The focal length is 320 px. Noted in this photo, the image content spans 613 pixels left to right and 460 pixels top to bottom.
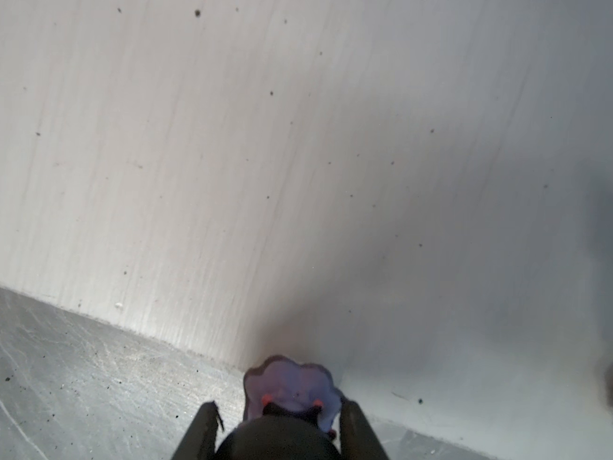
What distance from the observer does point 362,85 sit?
10.4 cm

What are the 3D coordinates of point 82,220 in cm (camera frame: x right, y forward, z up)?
(-7.6, 10.1, 0.3)

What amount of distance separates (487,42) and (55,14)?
0.137 metres

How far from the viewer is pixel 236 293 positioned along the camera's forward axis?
107 millimetres

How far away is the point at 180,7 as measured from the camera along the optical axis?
0.098m

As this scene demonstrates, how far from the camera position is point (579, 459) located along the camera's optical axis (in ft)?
0.396

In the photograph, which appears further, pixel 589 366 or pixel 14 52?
pixel 589 366

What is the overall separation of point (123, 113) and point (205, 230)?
44 mm

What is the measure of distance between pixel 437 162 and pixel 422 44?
3.5 cm

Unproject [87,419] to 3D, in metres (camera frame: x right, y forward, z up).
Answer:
(-0.130, 0.173, -0.105)

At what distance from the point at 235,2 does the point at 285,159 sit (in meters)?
0.048

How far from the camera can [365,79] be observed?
10.4 cm

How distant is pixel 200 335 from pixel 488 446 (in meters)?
0.110

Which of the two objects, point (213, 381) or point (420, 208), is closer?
point (420, 208)

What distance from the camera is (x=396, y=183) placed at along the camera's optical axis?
0.108 meters

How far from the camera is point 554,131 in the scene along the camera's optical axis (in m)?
0.110

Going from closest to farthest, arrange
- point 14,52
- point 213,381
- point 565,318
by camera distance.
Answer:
point 14,52
point 565,318
point 213,381

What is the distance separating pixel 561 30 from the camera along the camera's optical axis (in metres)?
0.107

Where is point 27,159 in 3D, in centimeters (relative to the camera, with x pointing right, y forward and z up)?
(-9.3, 9.8, 2.2)

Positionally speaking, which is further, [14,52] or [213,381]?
[213,381]

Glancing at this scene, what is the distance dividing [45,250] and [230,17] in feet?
0.311

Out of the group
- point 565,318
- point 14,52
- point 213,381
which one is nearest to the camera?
point 14,52

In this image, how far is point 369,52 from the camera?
0.103 meters
